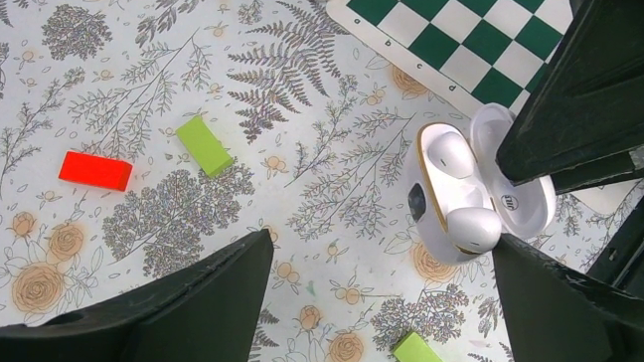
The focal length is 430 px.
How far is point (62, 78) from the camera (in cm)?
38.4
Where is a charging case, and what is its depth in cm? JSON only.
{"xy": [441, 193], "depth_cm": 14.8}
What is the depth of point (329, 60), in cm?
40.2
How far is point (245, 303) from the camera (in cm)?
12.5
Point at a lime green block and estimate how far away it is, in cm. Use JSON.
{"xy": [414, 355], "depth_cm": 33.7}
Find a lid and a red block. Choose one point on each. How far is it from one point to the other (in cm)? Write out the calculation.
Lid: at (526, 203), depth ≈ 14.9 cm
Red block: at (90, 169), depth ≈ 35.5 cm
Offset in the image plane ≈ 29.7 cm
Depth offset = 35.5 − 14.9 = 20.6 cm
Total distance = √(offset in the image plane² + depth offset²) = √(29.7² + 20.6²) = 36.1 cm
